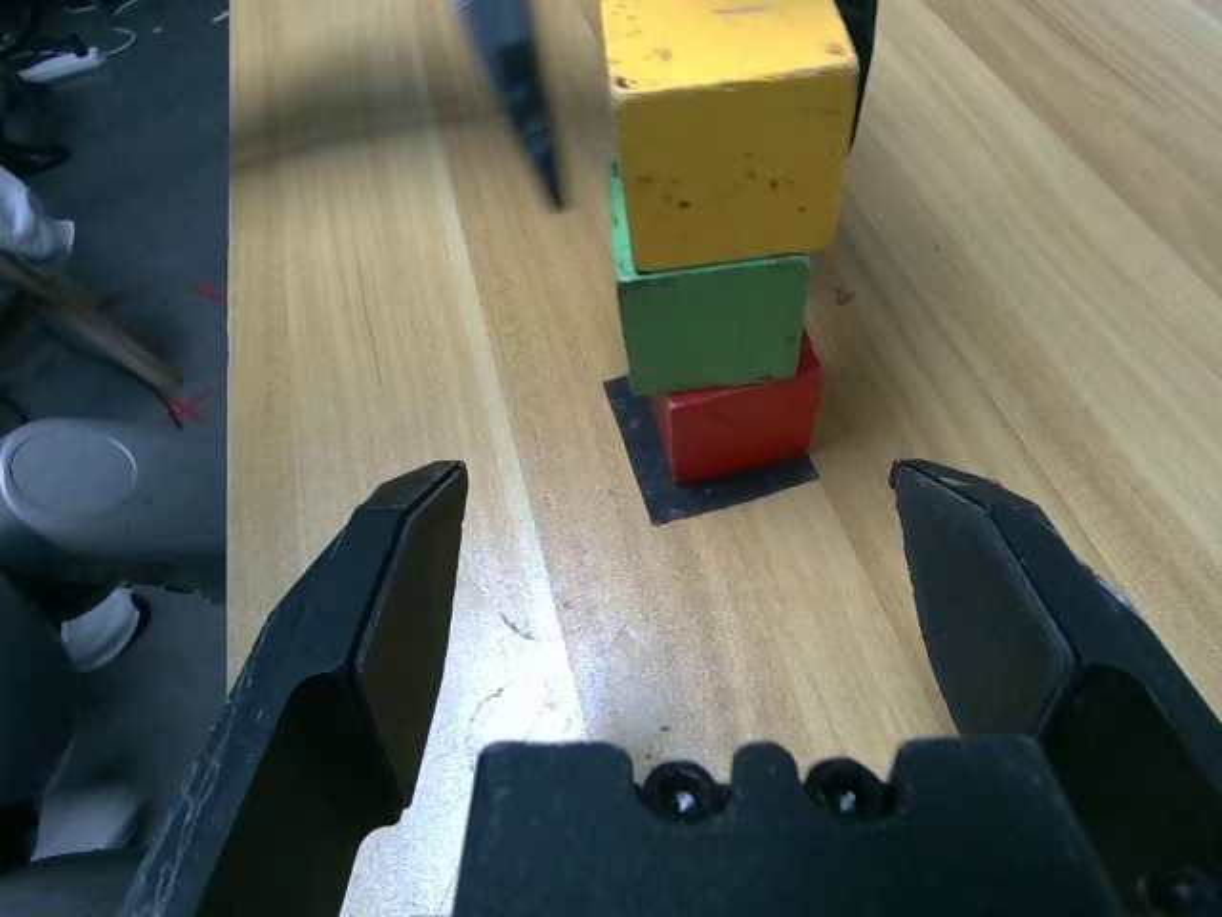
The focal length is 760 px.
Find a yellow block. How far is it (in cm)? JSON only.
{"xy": [728, 134], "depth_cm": 12.7}
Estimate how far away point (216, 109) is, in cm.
173.0
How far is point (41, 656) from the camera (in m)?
0.361
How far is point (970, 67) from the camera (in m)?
0.297
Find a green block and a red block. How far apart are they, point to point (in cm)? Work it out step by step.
Green block: pixel (711, 321), depth ≈ 16.1 cm
Red block: pixel (736, 426), depth ≈ 19.4 cm
Gap across the image ≈ 2.4 cm
Depth gap = 19.4 − 16.1 = 3.3 cm
Total distance = √(gap across the image² + depth gap²) = √(2.4² + 3.3²) = 4.1 cm
